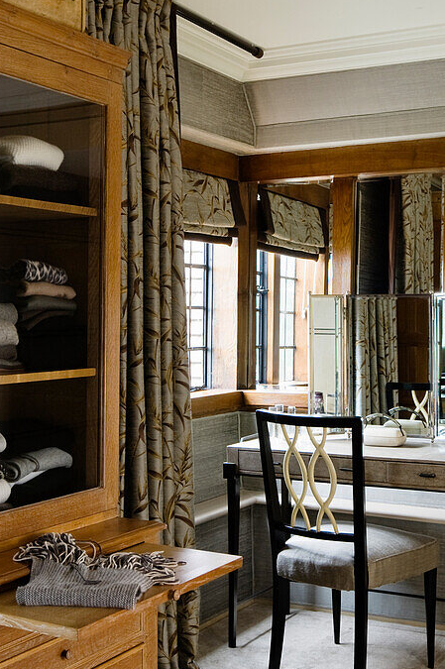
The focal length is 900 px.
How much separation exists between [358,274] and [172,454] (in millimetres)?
1440

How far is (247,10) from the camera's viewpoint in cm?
352

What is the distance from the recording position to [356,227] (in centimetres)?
434

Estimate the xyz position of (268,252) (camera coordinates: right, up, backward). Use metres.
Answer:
(0.23, 0.42, -4.62)

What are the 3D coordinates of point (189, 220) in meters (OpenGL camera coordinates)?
(-0.15, 0.52, -4.07)

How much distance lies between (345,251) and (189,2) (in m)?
1.44

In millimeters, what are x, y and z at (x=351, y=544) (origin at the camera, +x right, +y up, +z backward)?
(499, -811, -3507)

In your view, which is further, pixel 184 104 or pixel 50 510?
pixel 184 104

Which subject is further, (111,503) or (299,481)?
(299,481)

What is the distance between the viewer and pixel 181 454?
344 cm

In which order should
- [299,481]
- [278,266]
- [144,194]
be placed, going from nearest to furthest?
[144,194] → [299,481] → [278,266]

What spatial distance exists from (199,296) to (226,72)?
1.09 m

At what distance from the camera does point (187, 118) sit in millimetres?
3895

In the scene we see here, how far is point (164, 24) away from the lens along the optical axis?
336cm

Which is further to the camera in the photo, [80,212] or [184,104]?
[184,104]

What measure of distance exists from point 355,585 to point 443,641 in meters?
0.87

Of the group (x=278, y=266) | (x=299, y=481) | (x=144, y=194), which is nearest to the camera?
(x=144, y=194)

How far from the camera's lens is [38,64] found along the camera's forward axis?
213 centimetres

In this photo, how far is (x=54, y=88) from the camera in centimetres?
219

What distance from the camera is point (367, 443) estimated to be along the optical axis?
12.7ft

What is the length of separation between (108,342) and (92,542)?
52 cm

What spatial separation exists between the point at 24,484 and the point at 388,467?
5.92 ft

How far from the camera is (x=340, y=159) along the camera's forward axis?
170 inches
